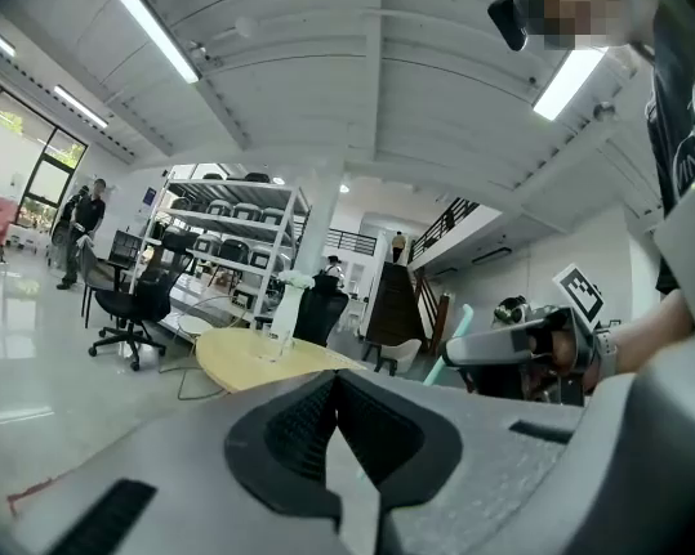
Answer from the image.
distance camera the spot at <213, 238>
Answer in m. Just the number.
1.847
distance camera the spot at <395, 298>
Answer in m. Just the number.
5.362
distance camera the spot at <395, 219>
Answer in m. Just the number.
8.002
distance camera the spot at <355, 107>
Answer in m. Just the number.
1.682
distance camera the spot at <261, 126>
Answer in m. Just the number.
2.103
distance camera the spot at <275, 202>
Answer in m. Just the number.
2.104
